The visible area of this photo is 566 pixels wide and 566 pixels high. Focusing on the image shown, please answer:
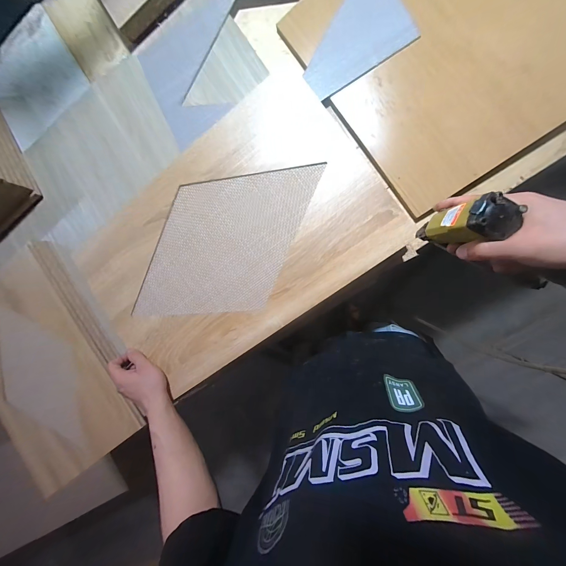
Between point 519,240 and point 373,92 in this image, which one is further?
point 373,92

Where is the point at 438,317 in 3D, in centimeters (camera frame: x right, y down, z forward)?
(76.6, 16.8, 119.2)

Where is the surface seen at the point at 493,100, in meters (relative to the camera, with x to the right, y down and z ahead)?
(0.426, -0.369, 0.489)

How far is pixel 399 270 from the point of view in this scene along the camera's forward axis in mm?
1147

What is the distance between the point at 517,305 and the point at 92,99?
6.382 ft

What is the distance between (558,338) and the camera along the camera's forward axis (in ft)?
3.21

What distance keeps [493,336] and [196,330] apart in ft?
4.39

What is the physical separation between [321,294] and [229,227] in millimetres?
212

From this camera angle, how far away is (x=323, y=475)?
0.24 metres

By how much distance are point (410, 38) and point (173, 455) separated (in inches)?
36.39

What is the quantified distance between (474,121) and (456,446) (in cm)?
60.1

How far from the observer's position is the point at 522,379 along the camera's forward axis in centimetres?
80.8

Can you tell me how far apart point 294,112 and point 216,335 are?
1.423 ft

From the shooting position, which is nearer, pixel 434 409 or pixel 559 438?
pixel 434 409

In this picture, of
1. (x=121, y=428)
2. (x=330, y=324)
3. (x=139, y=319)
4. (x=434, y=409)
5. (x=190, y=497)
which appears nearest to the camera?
(x=434, y=409)

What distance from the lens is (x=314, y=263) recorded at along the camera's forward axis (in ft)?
1.40

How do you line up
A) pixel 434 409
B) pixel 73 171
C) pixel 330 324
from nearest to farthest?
pixel 434 409 → pixel 73 171 → pixel 330 324

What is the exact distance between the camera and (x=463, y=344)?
3.766ft

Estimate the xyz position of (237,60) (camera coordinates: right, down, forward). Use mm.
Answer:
(-112, -545, 592)

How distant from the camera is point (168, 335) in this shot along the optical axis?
48.8 centimetres

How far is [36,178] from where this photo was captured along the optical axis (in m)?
0.68

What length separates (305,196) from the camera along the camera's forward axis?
1.405 ft

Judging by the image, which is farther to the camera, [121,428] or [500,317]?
[500,317]
